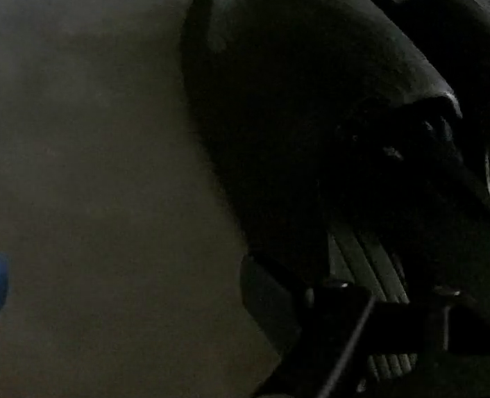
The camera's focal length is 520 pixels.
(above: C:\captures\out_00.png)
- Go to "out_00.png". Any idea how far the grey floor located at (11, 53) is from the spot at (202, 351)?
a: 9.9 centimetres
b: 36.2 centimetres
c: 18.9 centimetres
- c
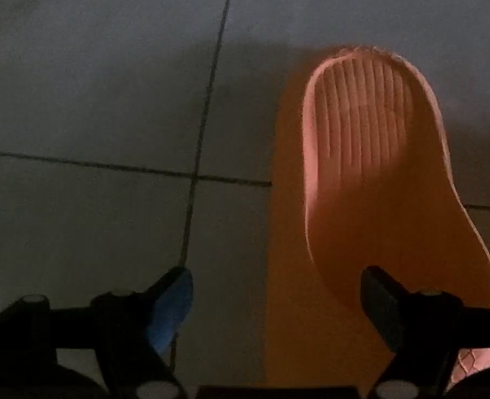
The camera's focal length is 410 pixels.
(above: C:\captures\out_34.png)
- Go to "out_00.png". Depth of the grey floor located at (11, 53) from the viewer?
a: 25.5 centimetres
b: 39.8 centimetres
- a
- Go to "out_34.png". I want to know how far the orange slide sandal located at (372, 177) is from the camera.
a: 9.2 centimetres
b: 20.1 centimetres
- b
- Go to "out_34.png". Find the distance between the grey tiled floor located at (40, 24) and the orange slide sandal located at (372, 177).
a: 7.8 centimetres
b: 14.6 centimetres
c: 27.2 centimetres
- c
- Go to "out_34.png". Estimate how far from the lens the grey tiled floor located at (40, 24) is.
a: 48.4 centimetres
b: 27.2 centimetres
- b
